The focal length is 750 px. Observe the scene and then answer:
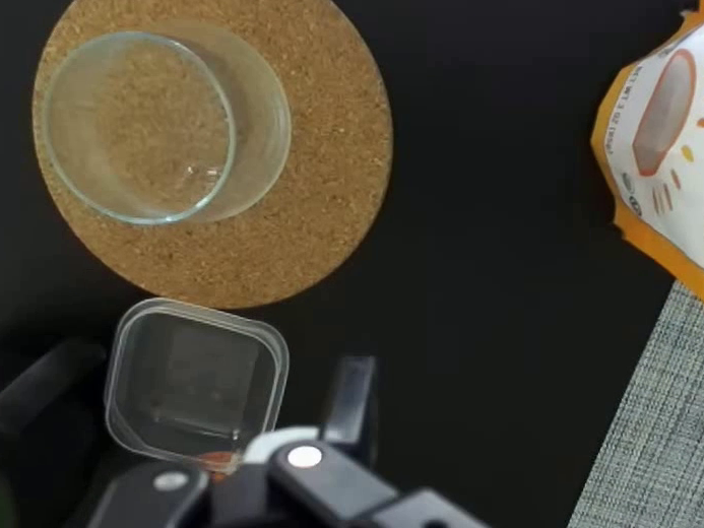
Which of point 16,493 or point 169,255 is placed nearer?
point 16,493

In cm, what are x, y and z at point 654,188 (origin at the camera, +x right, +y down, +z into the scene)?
(14.1, -3.5, 33.7)

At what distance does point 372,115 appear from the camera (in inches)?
15.45

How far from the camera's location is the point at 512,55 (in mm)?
387

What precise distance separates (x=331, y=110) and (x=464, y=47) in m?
0.08

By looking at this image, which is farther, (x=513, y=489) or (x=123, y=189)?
(x=513, y=489)

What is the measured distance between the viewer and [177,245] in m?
0.41

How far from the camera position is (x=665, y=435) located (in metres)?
0.43

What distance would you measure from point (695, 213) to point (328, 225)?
0.19 meters

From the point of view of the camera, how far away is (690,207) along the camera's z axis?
303 millimetres

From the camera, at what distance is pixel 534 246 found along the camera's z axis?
40.8cm

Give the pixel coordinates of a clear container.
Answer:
(193,383)

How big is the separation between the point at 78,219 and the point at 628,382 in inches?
12.52

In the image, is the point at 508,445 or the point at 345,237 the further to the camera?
the point at 508,445

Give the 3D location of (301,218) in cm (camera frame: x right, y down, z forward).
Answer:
(-2.6, -2.4, 40.5)

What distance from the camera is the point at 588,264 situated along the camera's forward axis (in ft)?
1.34

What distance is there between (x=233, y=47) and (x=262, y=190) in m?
0.07

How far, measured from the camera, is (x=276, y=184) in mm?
402
